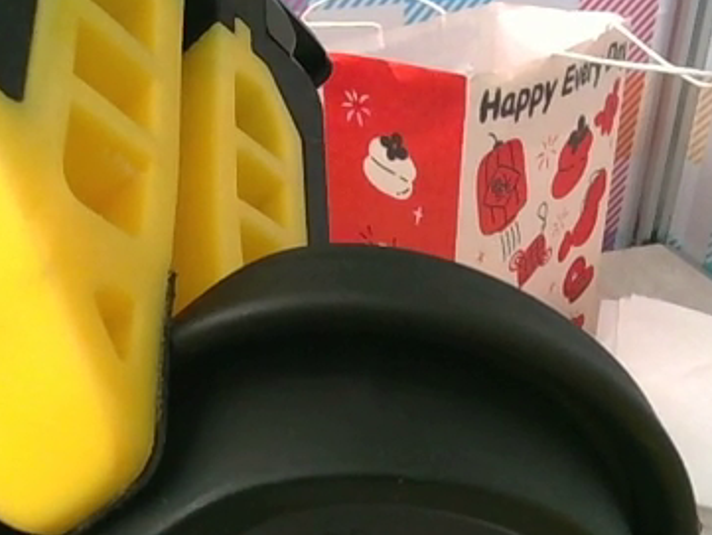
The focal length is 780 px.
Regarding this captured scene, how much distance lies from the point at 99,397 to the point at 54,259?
0.013 m

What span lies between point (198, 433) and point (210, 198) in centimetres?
3.1

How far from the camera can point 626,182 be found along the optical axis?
86.3 cm

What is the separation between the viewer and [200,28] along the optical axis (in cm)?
11.0

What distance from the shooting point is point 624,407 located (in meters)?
0.083

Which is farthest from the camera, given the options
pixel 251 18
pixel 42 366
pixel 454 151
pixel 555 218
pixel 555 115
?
pixel 555 218

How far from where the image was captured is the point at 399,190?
18.93 inches

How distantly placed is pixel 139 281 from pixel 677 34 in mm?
810

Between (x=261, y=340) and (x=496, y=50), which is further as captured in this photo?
(x=496, y=50)

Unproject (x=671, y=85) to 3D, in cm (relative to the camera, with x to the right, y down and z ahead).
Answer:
(31.7, -18.2, 80.4)

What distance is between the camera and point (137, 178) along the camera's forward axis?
81 mm

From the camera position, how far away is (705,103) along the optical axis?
79.2 cm

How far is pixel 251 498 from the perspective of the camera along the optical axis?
0.066m

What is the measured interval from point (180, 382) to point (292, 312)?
1.5 centimetres

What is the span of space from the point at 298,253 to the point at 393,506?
2.9 cm

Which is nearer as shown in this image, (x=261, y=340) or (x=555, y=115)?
(x=261, y=340)

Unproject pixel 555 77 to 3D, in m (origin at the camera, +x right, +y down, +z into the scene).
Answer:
(0.117, -0.112, 0.471)

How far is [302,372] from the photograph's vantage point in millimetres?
75

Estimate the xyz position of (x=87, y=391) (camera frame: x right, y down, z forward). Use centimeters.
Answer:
(-2.4, 1.1, 6.7)

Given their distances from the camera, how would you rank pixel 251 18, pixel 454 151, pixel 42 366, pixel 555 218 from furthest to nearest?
pixel 555 218 → pixel 454 151 → pixel 251 18 → pixel 42 366

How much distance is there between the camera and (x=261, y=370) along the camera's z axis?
7.6cm

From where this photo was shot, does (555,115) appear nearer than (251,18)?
No
